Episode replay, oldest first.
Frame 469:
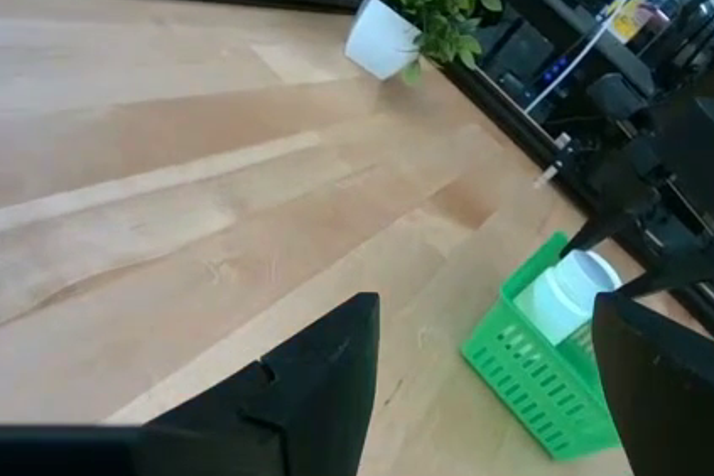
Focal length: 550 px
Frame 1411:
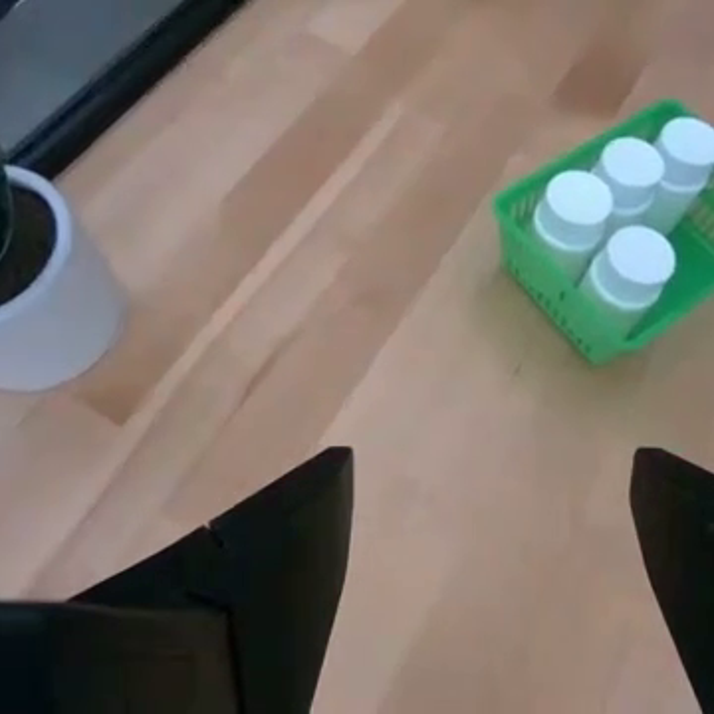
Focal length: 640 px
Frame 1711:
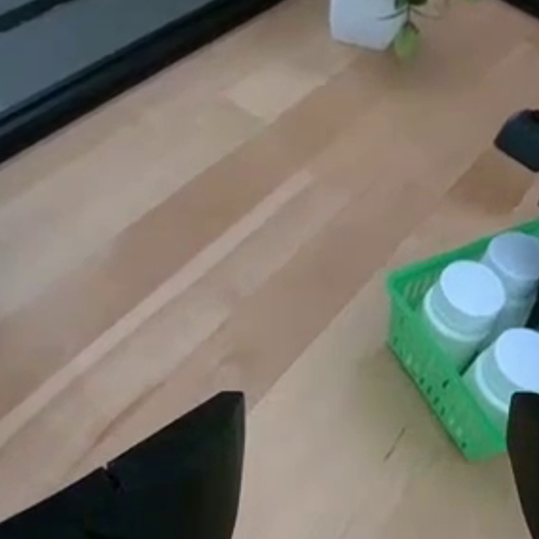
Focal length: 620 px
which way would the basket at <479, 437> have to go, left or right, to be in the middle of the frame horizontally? left
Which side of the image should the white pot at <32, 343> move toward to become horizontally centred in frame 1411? right
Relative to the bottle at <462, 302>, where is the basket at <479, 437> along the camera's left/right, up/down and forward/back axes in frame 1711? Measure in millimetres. 11 right; 71 down; 8 forward
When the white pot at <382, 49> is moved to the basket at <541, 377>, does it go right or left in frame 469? right
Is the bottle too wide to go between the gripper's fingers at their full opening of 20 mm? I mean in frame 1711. yes
